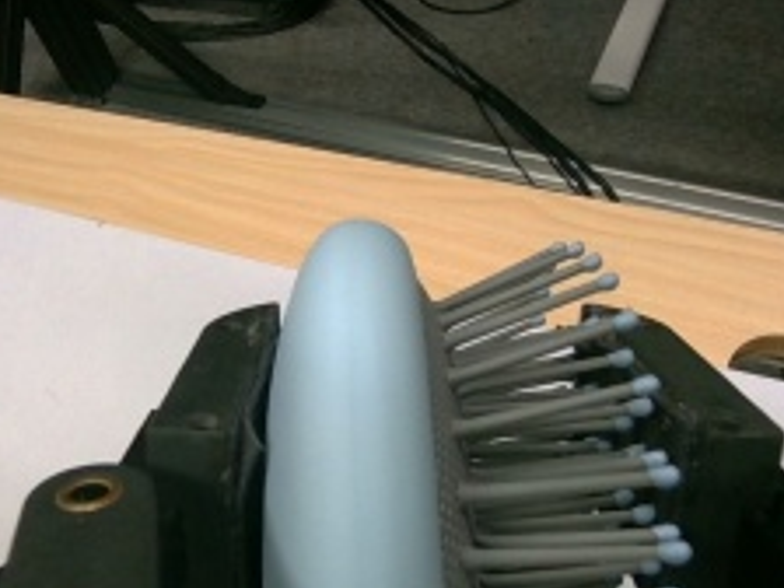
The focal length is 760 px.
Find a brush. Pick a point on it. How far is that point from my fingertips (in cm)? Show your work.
Where the fingertips would meet: pixel (425, 361), depth ~ 11.2 cm
Brush: pixel (467, 540), depth ~ 8.4 cm
Ahead = object depth - fingertip depth = 8.4 - 11.2 = -2.8 cm
Right of the fingertips ~ 0.2 cm
Down from the fingertips ~ 1.8 cm
Distance = sqrt(ahead**2 + right**2 + down**2) = sqrt((-2.8)**2 + 0.2**2 + 1.8**2) = 3.3 cm
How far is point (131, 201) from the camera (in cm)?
45.4
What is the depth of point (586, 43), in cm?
143.1
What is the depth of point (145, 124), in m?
0.493
